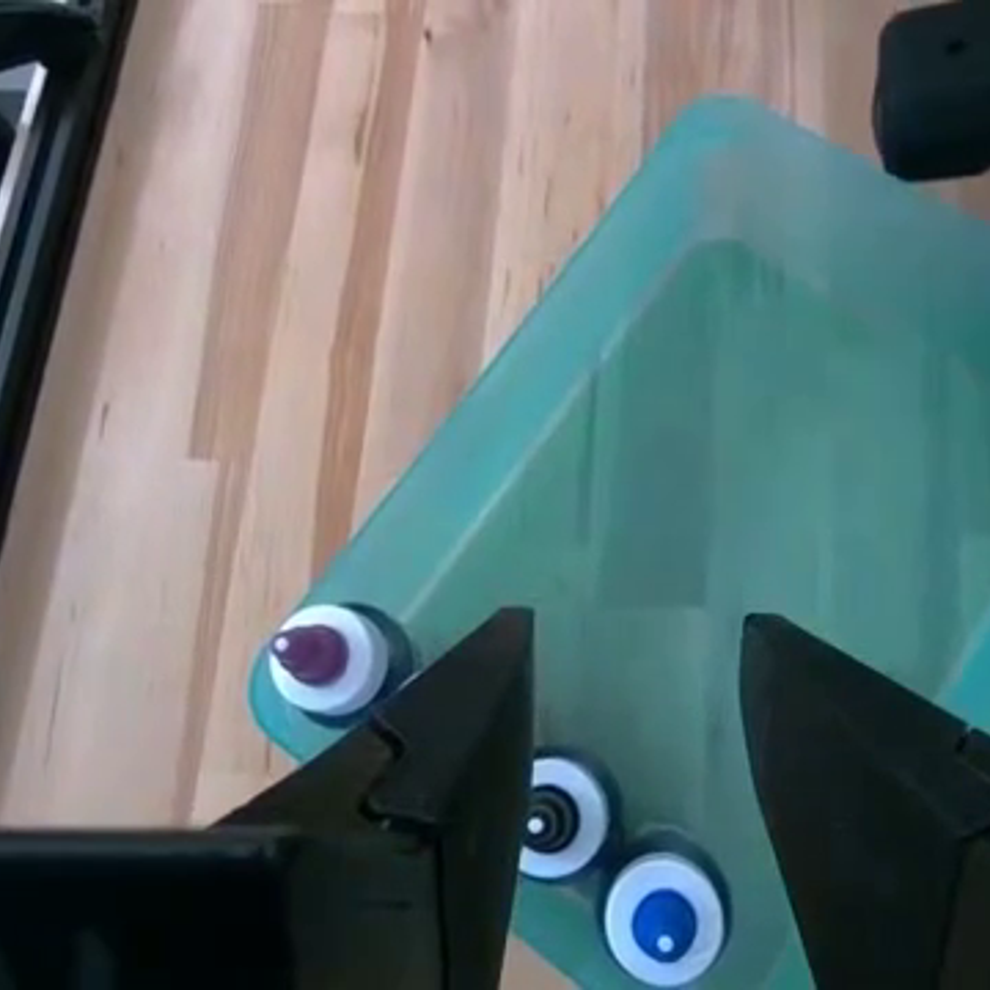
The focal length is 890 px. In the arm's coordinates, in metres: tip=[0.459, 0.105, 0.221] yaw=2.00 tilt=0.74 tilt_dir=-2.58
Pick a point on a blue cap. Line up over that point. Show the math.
Blue cap: at (661, 917)
Spot straight below the gripper: (681, 791)
Error right in the picture ≈ -0.005 m
Error up in the picture ≈ -0.034 m
Picture right, in the arm's axes = (cos(yaw), sin(yaw)) = (cos(2.00), sin(2.00)) = (-0.416, 0.909)
Picture up, in the arm's axes = (-sin(yaw), cos(yaw)) = (-0.909, -0.416)
Move = error right · picture right + error up · picture up = -0.005 · (-0.416, 0.909) + (-0.034) · (-0.909, -0.416) = (0.033, 0.010) m
Goal = tip + move = (0.459, 0.105) + (0.033, 0.010) = (0.492, 0.115) m
Length of the move = √(0.033² + 0.010²) = 0.034 m
Lined up before moving (within 0.02 m)? 0.034 ≥ 0.02, so no
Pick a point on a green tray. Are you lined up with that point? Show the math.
Green tray: at (826, 416)
Spot straight below the gripper: (681, 791)
Error right in the picture ≈ 0.061 m
Error up in the picture ≈ 0.134 m
Picture right, in the arm's axes = (cos(yaw), sin(yaw)) = (cos(2.00), sin(2.00)) = (-0.416, 0.909)
Picture up, in the arm's axes = (-sin(yaw), cos(yaw)) = (-0.909, -0.416)
Move = error right · picture right + error up · picture up = 0.061 · (-0.416, 0.909) + 0.134 · (-0.909, -0.416) = (-0.147, 0.000) m
Goal = tip + move = (0.459, 0.105) + (-0.147, 0.000) = (0.312, 0.105) m
Length of the move = √((-0.147)² + 0.000²) = 0.147 m
Lined up (within 0.02 m)? 0.147 ≥ 0.02, so no
